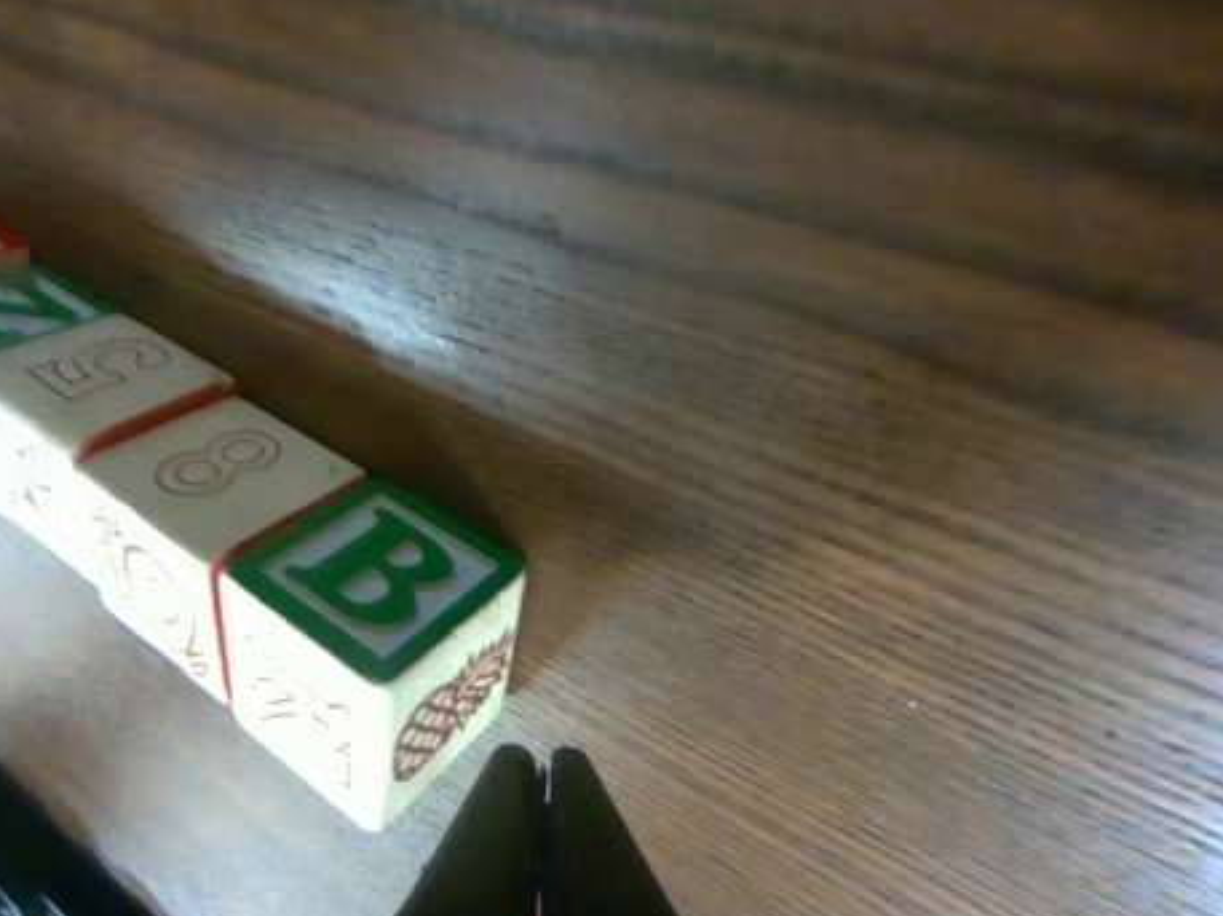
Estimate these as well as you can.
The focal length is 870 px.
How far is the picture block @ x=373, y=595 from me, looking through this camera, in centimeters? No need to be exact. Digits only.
11
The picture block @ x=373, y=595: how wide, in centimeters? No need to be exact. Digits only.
4
